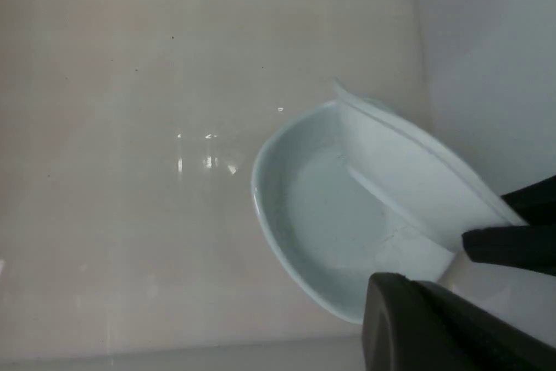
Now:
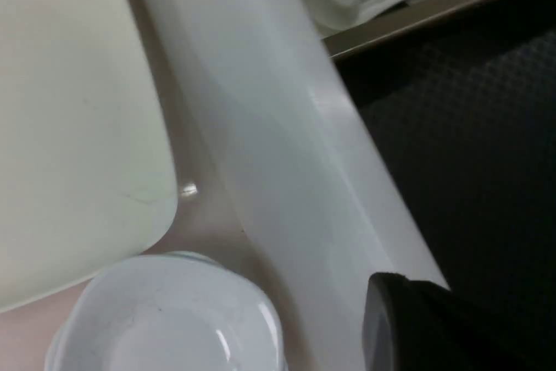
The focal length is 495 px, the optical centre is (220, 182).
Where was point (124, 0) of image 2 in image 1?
out of view
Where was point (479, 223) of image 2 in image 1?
out of view
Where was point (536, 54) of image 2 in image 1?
out of view
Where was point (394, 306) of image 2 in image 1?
on the gripper
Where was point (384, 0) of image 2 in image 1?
out of view
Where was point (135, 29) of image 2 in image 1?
out of view
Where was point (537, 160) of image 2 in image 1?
out of view
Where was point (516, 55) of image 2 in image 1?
out of view
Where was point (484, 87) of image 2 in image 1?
out of view
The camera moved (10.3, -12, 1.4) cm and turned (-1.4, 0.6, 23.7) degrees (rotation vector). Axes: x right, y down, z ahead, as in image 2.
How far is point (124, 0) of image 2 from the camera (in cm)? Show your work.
Same point in image 1: out of view, so can't triangulate
Estimated depth ≈ 33.5 cm
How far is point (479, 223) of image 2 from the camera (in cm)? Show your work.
Same point in image 1: out of view, so can't triangulate
Estimated depth ≈ 36.2 cm
